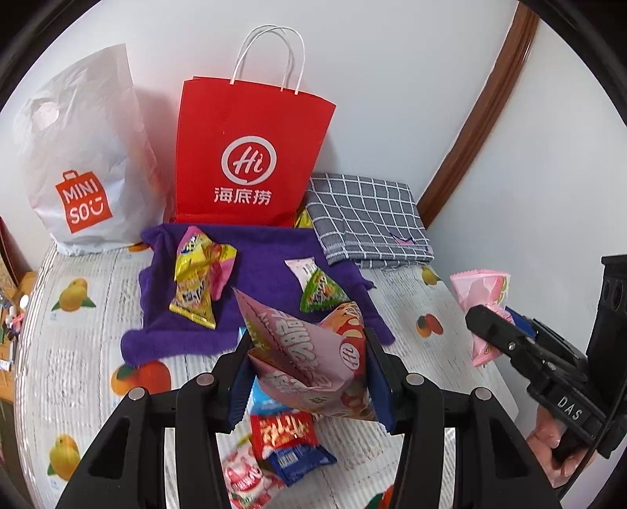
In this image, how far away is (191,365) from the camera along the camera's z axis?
10.06 inches

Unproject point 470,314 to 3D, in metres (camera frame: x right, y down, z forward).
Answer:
(0.105, 0.028, 0.129)

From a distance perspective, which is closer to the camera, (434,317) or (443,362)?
(443,362)

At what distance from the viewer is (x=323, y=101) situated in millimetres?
294

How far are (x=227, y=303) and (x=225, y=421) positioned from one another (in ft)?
0.932

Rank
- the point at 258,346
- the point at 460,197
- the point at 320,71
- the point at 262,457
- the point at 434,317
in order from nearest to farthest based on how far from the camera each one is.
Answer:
the point at 258,346 → the point at 262,457 → the point at 320,71 → the point at 434,317 → the point at 460,197

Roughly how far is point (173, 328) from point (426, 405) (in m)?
0.275

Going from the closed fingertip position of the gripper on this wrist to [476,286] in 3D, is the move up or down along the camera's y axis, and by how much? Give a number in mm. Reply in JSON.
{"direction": "up", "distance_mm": 24}

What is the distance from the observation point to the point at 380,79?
1.197 feet

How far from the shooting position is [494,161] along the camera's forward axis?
47.8 centimetres

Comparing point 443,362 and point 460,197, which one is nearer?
point 443,362

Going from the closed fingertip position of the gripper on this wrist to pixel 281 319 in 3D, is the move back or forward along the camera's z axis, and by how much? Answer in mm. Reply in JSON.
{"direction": "back", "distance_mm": 38}

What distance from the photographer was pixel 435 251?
72.0 centimetres

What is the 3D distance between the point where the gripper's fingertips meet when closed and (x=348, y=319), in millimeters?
24

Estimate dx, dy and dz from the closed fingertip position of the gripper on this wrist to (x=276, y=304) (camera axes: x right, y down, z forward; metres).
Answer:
(-0.048, 0.013, 0.228)

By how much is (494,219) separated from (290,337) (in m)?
0.698

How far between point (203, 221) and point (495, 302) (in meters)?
0.417

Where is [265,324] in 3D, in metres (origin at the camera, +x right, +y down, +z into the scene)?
(-0.017, 0.021, 0.093)

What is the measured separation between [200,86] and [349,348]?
1.098 ft

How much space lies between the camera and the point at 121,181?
0.785 ft

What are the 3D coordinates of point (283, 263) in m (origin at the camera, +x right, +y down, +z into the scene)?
(-0.044, -0.015, 0.422)

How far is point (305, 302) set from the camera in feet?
1.204

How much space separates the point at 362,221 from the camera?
0.507 m

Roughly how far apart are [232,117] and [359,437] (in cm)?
45.7

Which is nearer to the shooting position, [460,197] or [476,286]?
[476,286]

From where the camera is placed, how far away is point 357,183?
552 mm

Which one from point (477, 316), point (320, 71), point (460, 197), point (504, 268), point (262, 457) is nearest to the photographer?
point (477, 316)
